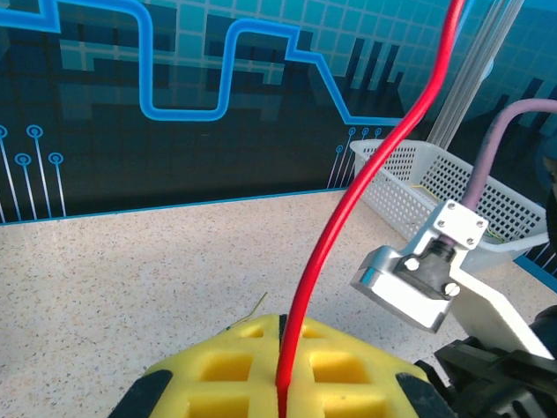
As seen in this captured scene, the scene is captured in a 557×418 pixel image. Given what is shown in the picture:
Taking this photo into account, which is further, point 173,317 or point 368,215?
point 368,215

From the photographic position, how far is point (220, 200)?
24.41 inches

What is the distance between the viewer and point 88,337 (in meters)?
0.356

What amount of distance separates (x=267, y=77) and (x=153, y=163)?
22.6 cm

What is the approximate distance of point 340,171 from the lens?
0.753m

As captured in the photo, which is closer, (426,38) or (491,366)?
(491,366)

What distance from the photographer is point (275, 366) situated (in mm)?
65

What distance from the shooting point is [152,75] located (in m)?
0.464

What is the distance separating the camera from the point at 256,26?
493mm

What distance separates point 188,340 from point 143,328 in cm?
5.2

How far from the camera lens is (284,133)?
0.623 metres

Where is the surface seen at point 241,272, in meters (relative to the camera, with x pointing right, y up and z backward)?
(-0.052, -0.089, -0.479)

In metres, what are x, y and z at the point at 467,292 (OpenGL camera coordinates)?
(0.083, -0.036, -0.149)

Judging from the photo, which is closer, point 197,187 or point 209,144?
point 209,144

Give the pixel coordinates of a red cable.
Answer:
(352, 192)

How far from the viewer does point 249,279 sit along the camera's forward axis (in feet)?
1.546

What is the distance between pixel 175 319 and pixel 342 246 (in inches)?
11.73

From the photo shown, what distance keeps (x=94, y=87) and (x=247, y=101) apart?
220 millimetres
